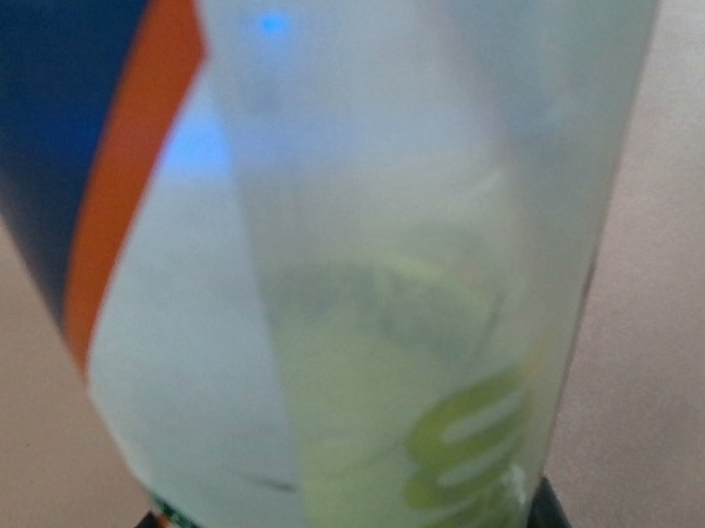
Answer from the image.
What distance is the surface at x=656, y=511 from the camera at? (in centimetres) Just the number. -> 19.9
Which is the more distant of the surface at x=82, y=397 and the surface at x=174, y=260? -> surface at x=82, y=397
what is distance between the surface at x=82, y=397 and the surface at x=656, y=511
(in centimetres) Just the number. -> 23.5
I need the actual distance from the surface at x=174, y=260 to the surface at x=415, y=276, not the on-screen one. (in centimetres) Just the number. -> 2.7
